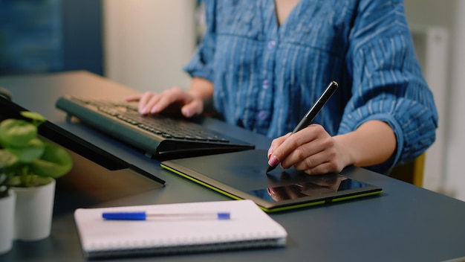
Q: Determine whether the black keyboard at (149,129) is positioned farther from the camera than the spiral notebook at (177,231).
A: yep
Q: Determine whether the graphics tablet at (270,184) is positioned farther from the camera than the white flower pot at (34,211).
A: yep
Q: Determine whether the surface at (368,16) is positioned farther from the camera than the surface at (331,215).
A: yep
